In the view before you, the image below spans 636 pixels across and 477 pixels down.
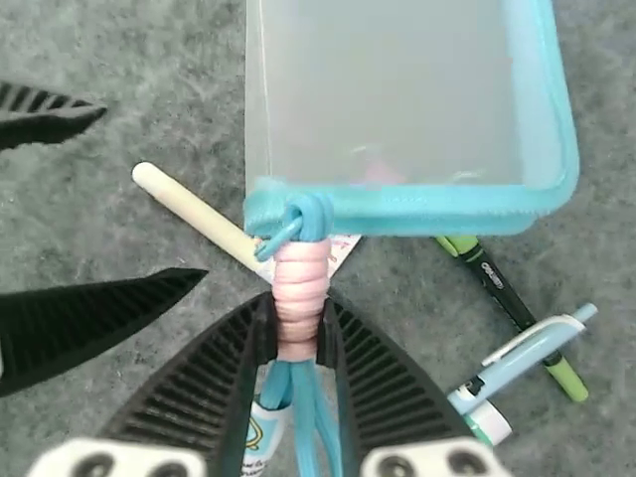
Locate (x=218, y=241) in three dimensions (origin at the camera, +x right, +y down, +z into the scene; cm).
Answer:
(-5.2, 0.1, 21.4)

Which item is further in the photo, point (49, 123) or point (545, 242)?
point (545, 242)

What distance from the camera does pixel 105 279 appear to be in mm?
216

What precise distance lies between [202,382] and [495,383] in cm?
16.8

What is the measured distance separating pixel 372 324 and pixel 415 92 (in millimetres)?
147

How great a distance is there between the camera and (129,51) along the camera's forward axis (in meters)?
0.213

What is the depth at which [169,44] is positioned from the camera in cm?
21.4

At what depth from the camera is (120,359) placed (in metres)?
0.218

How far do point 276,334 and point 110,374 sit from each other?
0.132 metres

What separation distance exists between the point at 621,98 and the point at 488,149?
0.256 feet

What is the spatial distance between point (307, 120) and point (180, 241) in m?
0.086

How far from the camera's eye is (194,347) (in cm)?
10.6

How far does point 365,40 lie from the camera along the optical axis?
8.80 inches

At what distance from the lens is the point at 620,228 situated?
23.4 cm

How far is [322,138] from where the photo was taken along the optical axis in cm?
22.2

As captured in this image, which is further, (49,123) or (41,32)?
(41,32)

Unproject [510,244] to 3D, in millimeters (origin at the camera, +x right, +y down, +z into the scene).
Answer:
(94, 3, 230)

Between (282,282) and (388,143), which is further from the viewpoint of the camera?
(388,143)

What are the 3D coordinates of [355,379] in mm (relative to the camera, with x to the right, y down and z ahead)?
(6, 31, 100)

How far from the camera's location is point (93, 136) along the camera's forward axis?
0.213 meters

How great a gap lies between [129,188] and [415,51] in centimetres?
15.6
